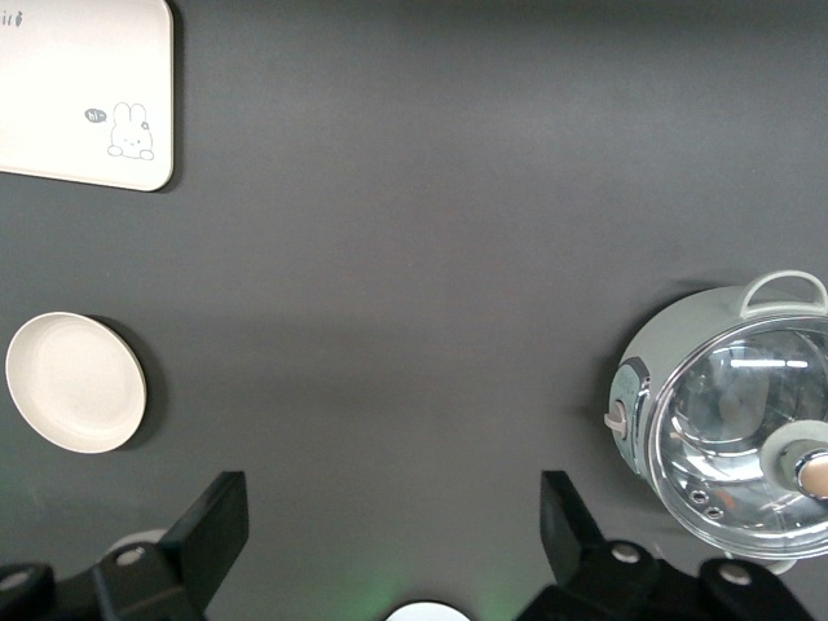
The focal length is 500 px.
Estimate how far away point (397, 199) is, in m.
0.571
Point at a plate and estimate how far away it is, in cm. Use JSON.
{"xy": [73, 375], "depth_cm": 68.2}
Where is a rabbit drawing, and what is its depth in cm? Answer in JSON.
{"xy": [131, 132], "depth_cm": 59.1}
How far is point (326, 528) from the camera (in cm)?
69.1
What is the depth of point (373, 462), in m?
0.657
